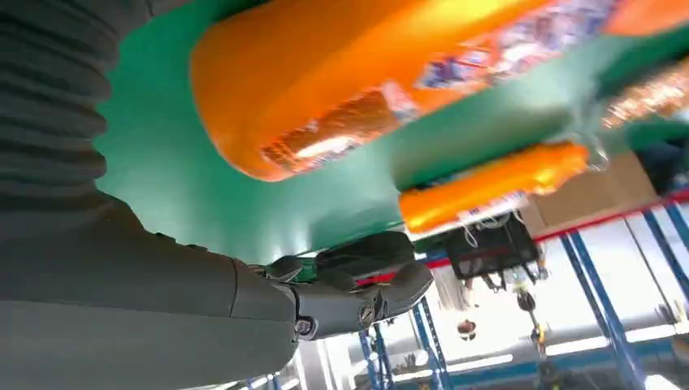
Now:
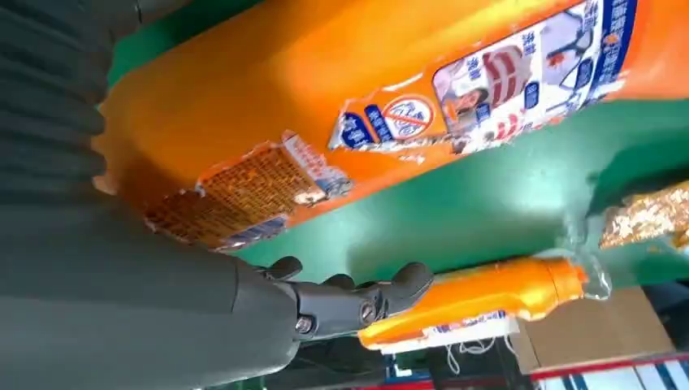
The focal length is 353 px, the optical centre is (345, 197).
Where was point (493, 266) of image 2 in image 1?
[510, 157]
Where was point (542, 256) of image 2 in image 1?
[551, 141]
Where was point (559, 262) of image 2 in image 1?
[565, 145]
